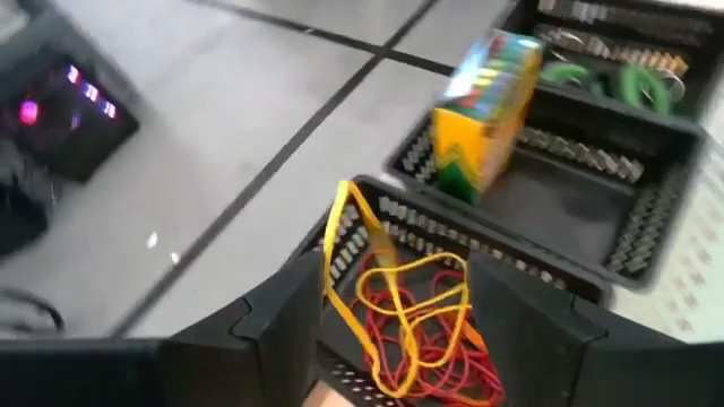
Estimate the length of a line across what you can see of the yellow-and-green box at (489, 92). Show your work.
True span: about 9.1 cm
Opposite edges: (449, 179), (517, 34)
Span in the image = sqrt((517 - 449)^2 + (179 - 34)^2) = 160 px
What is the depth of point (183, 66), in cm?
233.0
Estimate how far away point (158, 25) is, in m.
2.711
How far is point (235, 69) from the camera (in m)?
2.180
